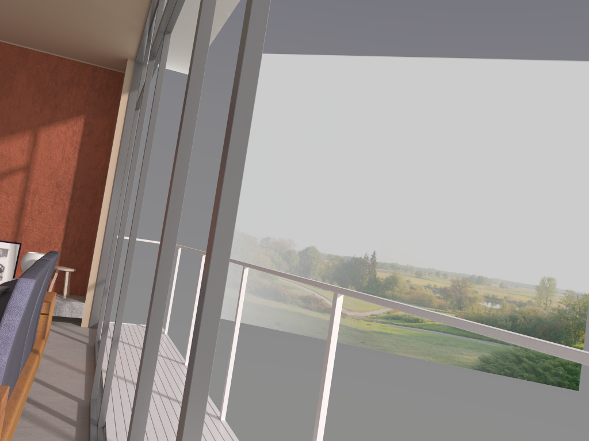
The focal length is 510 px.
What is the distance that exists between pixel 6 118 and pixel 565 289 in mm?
19603

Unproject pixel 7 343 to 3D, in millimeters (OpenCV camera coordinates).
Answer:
(-1129, 483, 2008)

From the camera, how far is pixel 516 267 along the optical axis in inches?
790

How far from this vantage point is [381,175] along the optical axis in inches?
868

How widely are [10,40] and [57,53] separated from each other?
1.67 feet

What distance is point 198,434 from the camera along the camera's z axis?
3.10ft

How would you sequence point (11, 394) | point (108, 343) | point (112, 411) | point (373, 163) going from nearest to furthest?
1. point (11, 394)
2. point (112, 411)
3. point (108, 343)
4. point (373, 163)

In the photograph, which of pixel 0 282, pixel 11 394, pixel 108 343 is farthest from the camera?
pixel 0 282

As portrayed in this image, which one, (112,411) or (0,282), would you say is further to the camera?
(0,282)

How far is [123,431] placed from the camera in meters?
2.82

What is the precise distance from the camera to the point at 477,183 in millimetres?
20833

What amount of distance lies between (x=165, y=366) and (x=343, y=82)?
20.4 metres

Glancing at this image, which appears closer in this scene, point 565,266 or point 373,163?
point 565,266

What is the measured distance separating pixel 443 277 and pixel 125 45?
1773 centimetres

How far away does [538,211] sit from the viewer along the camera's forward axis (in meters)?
20.0

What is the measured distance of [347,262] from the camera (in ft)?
72.5

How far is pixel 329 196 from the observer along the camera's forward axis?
22.7 meters

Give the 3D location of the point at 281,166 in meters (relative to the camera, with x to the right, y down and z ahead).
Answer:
(-0.60, -2.48, 23.49)

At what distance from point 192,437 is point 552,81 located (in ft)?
75.1

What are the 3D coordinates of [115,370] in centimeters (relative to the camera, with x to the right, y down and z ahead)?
(-141, 118, 400)

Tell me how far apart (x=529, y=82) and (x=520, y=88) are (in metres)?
0.39

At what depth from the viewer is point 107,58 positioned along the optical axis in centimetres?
609

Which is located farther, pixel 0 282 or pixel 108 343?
pixel 0 282
